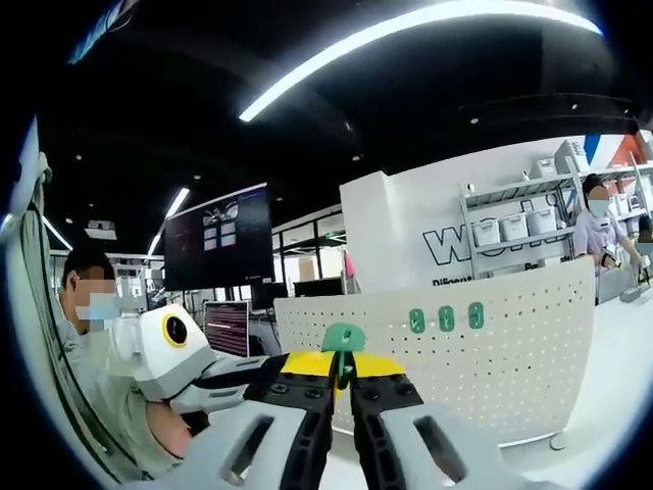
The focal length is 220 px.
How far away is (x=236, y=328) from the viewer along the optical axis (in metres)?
0.736

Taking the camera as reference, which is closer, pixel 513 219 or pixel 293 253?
pixel 513 219

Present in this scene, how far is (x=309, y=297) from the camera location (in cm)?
47.6

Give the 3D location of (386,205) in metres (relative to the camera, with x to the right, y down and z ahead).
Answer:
(0.639, -0.604, 2.814)

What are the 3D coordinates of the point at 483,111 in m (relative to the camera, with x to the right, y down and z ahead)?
(1.729, -1.664, 1.745)

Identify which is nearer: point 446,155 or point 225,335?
point 225,335

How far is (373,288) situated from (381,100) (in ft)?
7.684

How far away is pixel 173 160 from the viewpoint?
1.956m

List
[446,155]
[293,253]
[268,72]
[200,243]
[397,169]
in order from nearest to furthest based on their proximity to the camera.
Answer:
[200,243] → [268,72] → [446,155] → [397,169] → [293,253]

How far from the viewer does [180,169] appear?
2.145 meters

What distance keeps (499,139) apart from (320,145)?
97.63 inches

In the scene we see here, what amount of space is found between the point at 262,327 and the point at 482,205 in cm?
320.9

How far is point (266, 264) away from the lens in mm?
675

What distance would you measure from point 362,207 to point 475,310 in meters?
2.833

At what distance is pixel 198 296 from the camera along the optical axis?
13.295 feet

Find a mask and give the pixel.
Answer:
(97, 337)

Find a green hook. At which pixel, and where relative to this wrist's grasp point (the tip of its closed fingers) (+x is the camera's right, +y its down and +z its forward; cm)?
(343, 341), offset (-0.9, -0.3, -1.1)

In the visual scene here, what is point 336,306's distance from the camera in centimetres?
43.3

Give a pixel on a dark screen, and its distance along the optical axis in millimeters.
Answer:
[219,240], 717 millimeters

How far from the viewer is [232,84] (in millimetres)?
1344

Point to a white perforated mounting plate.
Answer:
(510, 358)
